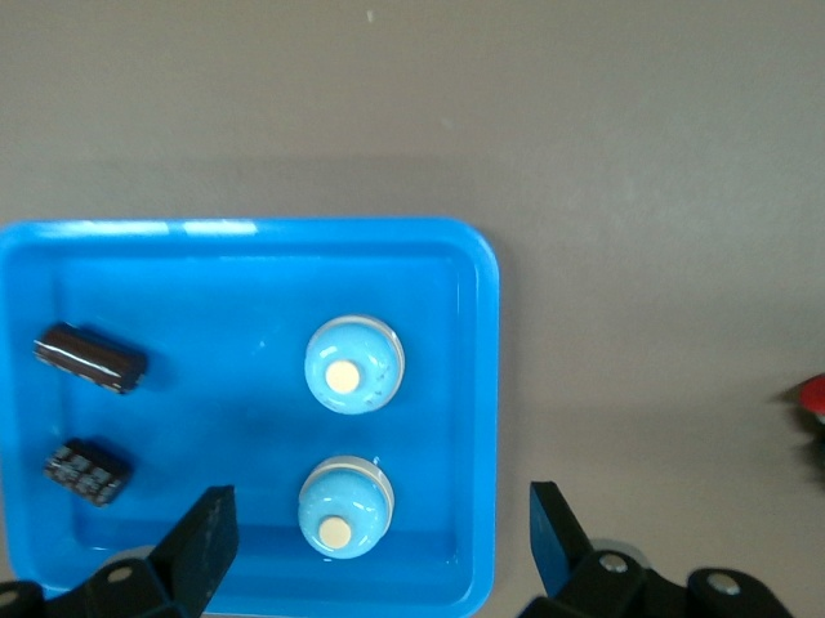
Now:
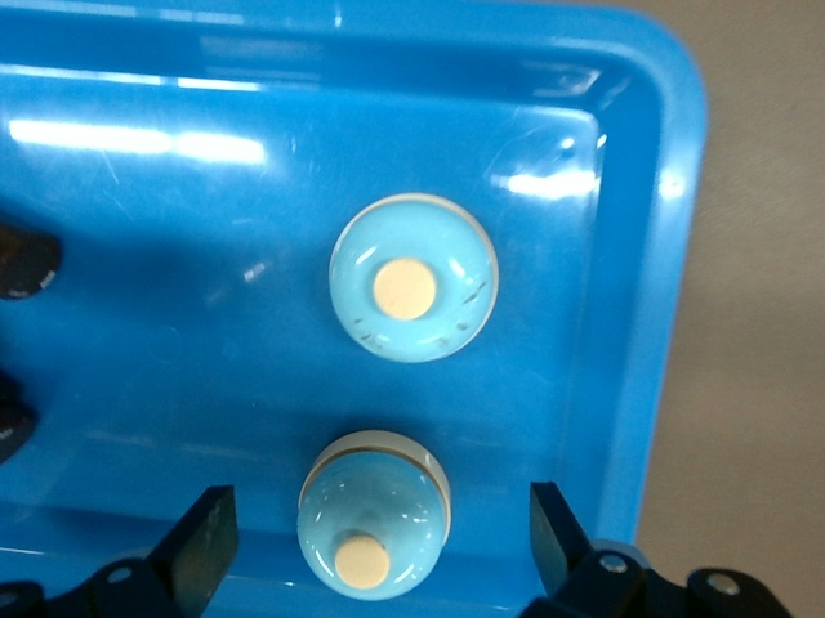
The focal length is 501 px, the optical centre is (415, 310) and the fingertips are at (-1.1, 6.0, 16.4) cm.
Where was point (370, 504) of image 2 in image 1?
[339, 500]
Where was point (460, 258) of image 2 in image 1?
[374, 354]
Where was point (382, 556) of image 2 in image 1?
[346, 528]
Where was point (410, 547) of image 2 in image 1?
[364, 524]
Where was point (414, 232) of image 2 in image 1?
[347, 343]
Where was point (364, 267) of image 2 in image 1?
[320, 364]
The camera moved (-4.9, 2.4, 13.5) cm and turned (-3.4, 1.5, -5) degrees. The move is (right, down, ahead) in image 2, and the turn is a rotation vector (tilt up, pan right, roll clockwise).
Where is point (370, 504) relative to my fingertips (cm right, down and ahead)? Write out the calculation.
Same point in image 1: (339, 500)
Lens distortion: small
Without the rotation = (339, 500) rotated by (3.4, -1.5, 5) degrees = (312, 460)
Parallax in x = 312 - 370 = -58 px
Pixels from centre = 312 - 415 = -103 px
Depth = (focal length * move right - pixels from centre * move ahead) / parallax = (501 * (-4.9) - (-103) * 13.5) / (-58) = (-2454.9 - (-1390.5)) / (-58) = -1064.4 / (-58) = 18.4 cm
Right of the camera = (x - centre x) * depth / focal length = (370 - 415) * 18.4 / 501 = -1.7 cm
Down from the camera = (y - centre y) * depth / focal length = (504 - 310) * 18.4 / 501 = 7.1 cm
From the fingertips = (right, down, depth) - fingertips = (-1.7, 7.1, 18.4) - (-1.1, 6.0, 16.4) = (-0.6, 1.1, 2.0) cm
If I closed now, would that point be between the fingertips? no
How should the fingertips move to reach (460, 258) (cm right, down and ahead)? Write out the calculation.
Same point in image 1: (374, 354)
Lens distortion: small
Without the rotation = (374, 354) rotated by (3.4, -1.5, 5) degrees = (359, 320)
Parallax in x = 359 - 460 = -101 px
Pixels from centre = 359 - 415 = -56 px
Depth = (focal length * move right - pixels from centre * move ahead) / parallax = (501 * (-4.9) - (-56) * 13.5) / (-101) = (-2454.9 - (-756)) / (-101) = -1698.9 / (-101) = 16.8 cm
Right of the camera = (x - centre x) * depth / focal length = (460 - 415) * 16.8 / 501 = 1.5 cm
Down from the camera = (y - centre y) * depth / focal length = (258 - 310) * 16.8 / 501 = -1.7 cm
From the fingertips = (right, down, depth) - fingertips = (1.5, -1.7, 16.8) - (-1.1, 6.0, 16.4) = (2.6, -7.7, 0.4) cm
If I closed now, would that point be between the fingertips? no
